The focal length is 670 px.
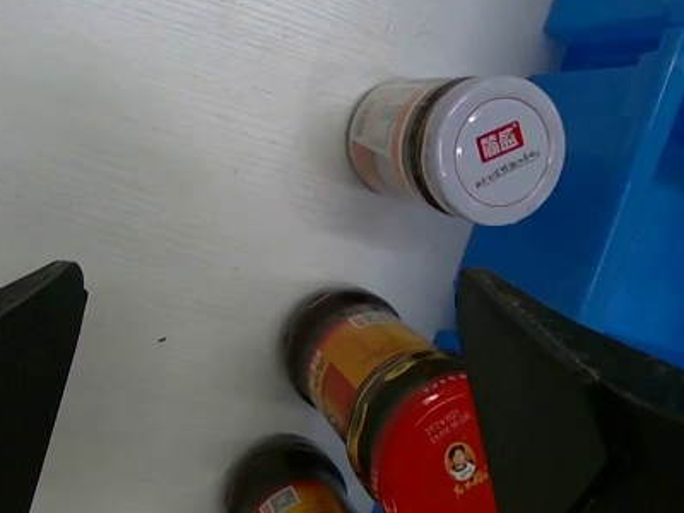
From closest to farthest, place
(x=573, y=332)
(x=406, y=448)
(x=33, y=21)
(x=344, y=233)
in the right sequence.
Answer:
(x=573, y=332) < (x=406, y=448) < (x=33, y=21) < (x=344, y=233)

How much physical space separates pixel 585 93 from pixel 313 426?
0.222 meters

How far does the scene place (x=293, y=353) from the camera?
1.111 ft

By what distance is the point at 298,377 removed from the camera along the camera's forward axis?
0.335m

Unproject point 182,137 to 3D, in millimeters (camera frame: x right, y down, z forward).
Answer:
(-77, -57, 317)

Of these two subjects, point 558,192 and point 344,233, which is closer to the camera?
point 558,192

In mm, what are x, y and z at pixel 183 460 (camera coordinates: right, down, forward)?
(-83, 107, 355)

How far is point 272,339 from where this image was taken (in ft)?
1.170

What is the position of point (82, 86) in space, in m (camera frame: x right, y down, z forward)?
(-0.119, -0.078, 0.296)

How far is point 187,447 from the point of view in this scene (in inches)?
13.93

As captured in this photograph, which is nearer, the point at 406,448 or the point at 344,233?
the point at 406,448

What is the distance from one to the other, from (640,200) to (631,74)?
0.057m

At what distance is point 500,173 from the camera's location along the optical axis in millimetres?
273

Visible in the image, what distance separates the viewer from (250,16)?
0.315 meters

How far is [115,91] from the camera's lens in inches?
11.86

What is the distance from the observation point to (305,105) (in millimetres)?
335

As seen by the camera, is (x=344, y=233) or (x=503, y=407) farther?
(x=344, y=233)

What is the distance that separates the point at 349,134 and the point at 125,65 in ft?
0.382

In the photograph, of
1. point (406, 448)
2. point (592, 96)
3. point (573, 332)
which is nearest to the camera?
point (573, 332)

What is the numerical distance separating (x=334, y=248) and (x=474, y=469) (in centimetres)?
14.4

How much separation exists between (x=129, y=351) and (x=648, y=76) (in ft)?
0.874

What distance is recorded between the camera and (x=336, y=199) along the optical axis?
1.154ft

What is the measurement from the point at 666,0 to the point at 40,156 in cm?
28.1
